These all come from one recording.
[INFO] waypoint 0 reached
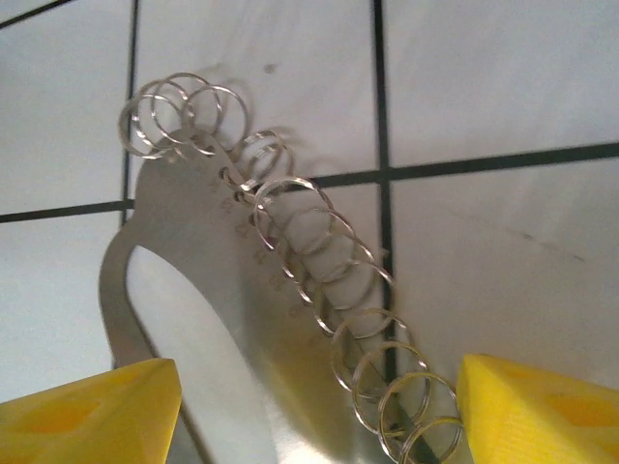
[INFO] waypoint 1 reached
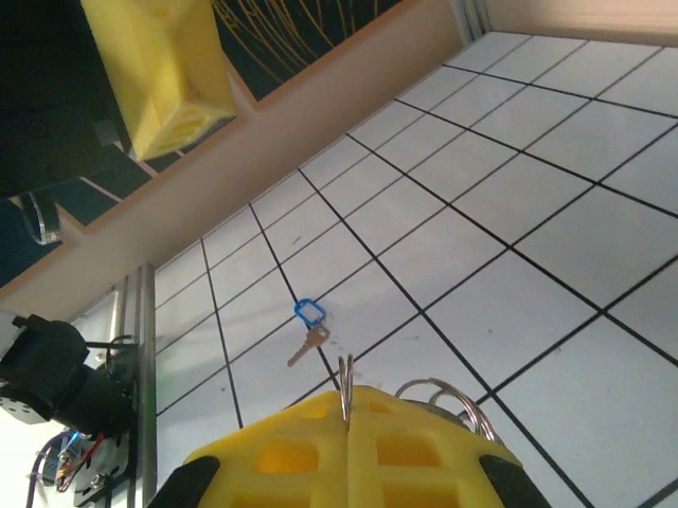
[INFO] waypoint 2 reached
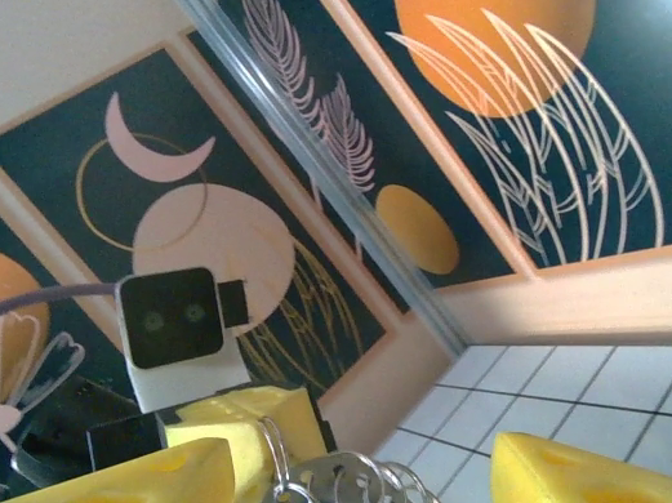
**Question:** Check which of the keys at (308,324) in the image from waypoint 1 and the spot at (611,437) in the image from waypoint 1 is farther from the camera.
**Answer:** the keys at (308,324) in the image from waypoint 1

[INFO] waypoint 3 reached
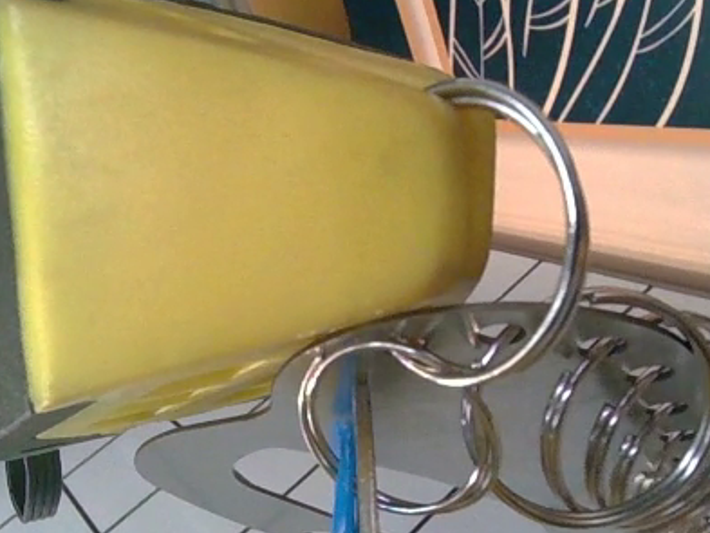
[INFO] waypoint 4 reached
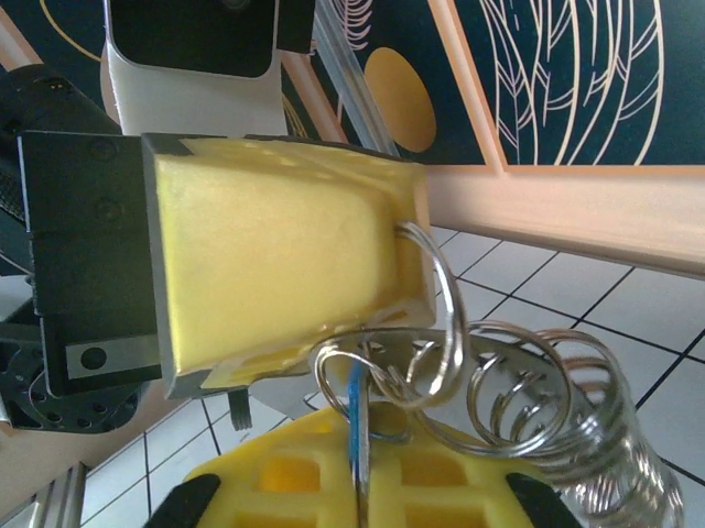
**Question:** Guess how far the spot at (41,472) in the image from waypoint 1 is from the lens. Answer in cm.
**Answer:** roughly 48.1 centimetres

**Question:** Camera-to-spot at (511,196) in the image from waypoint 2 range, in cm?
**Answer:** roughly 63.9 centimetres

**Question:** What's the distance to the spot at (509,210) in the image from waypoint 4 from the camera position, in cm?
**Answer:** roughly 65.2 centimetres

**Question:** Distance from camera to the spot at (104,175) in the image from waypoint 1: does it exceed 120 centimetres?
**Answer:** no

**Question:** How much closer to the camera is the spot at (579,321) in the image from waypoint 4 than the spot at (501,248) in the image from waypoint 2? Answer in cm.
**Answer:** 25.2 centimetres

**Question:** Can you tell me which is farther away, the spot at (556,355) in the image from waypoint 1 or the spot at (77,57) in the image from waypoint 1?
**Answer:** the spot at (556,355) in the image from waypoint 1

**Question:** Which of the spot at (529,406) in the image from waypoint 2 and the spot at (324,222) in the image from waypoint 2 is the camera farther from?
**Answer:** the spot at (324,222) in the image from waypoint 2

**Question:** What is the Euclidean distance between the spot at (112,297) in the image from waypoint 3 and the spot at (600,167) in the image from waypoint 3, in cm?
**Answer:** roughly 52.8 centimetres

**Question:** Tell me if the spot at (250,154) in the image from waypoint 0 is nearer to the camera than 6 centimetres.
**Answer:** no

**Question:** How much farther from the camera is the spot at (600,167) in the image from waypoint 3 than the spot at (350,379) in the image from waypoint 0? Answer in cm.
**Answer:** 43.3 centimetres

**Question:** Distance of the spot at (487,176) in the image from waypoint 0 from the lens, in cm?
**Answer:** roughly 9.9 centimetres

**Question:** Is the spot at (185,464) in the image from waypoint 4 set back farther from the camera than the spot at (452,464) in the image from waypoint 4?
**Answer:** yes

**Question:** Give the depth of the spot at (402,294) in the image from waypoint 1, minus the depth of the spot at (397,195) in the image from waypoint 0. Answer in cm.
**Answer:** 30.1 centimetres

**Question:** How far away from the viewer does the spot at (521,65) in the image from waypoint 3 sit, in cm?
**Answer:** roughly 54.5 centimetres

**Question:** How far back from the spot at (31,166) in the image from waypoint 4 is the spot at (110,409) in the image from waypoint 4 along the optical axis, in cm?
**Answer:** roughly 10.6 centimetres

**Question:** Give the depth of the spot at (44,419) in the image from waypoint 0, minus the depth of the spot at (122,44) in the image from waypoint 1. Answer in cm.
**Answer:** -4.4 centimetres

